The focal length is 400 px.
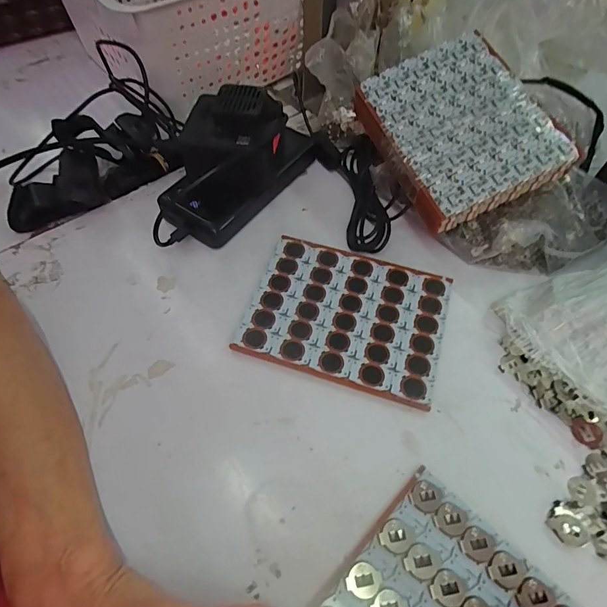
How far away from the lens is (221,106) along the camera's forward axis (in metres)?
0.333

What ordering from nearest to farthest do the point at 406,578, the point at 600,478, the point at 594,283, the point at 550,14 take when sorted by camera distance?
the point at 406,578 → the point at 600,478 → the point at 594,283 → the point at 550,14

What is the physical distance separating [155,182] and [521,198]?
1.089 ft

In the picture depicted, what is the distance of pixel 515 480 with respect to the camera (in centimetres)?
25.4

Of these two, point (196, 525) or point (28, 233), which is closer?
point (196, 525)

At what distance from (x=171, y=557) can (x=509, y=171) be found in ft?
1.121

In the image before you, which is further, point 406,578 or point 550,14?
point 550,14

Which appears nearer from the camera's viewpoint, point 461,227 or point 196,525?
point 196,525

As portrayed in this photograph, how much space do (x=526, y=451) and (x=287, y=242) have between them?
236 mm

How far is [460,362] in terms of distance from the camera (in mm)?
296

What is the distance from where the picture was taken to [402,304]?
0.319m

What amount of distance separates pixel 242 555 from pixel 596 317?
10.87 inches

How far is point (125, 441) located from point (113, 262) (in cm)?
16.0

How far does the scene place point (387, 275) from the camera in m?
0.332

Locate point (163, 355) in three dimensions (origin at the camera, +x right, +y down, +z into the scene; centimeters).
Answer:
(-10.4, 3.9, 29.6)

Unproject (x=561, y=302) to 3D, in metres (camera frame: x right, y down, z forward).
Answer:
(0.185, -0.001, 0.290)

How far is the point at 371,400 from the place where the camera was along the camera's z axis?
27.8 centimetres

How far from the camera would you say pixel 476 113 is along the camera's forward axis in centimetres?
32.3

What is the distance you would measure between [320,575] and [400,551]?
4.8 cm

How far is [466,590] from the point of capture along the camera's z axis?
0.218 metres

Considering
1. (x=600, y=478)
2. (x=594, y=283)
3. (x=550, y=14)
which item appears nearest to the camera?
(x=600, y=478)

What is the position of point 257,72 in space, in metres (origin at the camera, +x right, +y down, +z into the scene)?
(-0.053, -0.267, 0.470)

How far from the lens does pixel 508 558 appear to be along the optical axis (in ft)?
0.743
